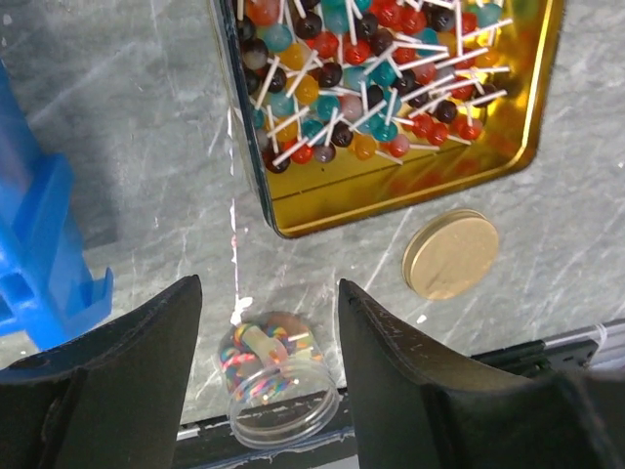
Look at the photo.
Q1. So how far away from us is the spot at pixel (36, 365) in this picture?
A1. 68 millimeters

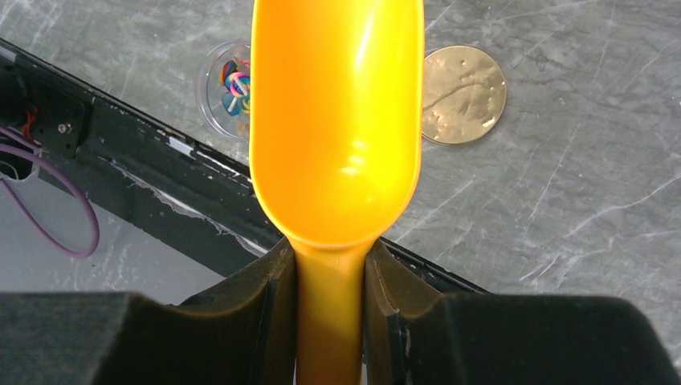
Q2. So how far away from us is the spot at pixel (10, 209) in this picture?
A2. 442 millimeters

